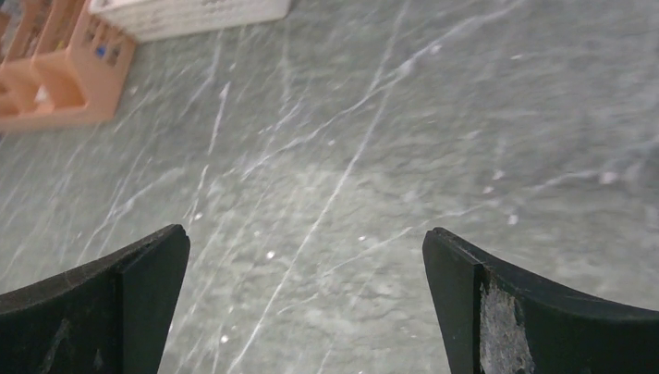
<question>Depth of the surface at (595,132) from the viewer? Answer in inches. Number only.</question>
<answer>13</answer>
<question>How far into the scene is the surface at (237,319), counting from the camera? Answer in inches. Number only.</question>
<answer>16</answer>
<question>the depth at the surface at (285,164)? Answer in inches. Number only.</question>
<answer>17</answer>
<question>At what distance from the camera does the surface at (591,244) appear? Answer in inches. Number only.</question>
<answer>12</answer>
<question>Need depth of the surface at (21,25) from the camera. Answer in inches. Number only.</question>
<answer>26</answer>
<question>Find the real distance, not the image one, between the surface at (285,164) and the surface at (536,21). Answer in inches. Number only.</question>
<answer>11</answer>
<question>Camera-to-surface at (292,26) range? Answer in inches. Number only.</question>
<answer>20</answer>
